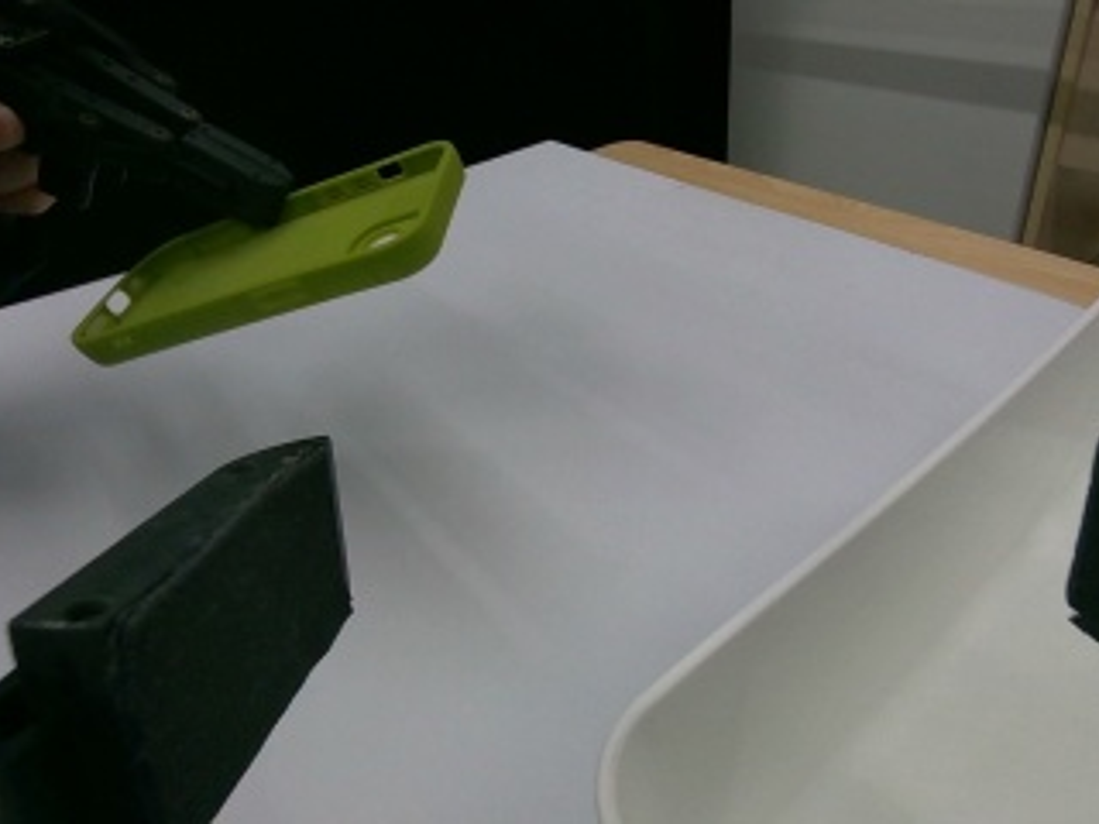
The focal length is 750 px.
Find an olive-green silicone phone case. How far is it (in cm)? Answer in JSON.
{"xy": [358, 231], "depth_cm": 27.2}
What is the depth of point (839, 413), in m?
0.345
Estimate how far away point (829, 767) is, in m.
0.206
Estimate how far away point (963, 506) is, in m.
0.204
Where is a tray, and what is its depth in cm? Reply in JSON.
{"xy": [898, 695], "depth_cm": 22.4}
